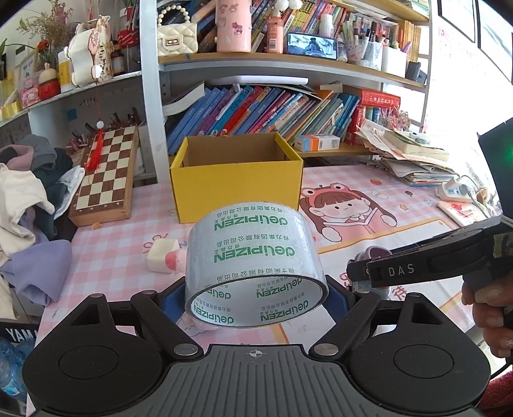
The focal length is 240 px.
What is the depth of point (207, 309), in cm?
13.1
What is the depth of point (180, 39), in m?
0.427
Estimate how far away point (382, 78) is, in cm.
68.4
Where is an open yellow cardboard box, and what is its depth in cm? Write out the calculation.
Position in the image: (237, 183)
Opposite edges: (171, 181), (302, 168)
Apparent span = sqrt((302 - 171)^2 + (181 - 168)^2) = 132 px
Physical span ≈ 23.9 cm
Depth = focal length * physical span / apparent span = 240 * 23.9 / 132 = 43.5 cm
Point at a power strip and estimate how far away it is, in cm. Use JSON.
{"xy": [455, 192], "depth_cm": 54.3}
